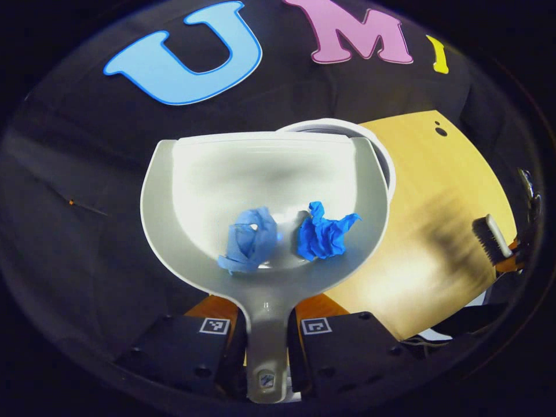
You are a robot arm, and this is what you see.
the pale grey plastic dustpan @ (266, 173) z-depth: 15.5cm
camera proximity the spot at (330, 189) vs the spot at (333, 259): the spot at (333, 259)
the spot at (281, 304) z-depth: 10.0cm
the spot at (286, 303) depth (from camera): 10.1cm
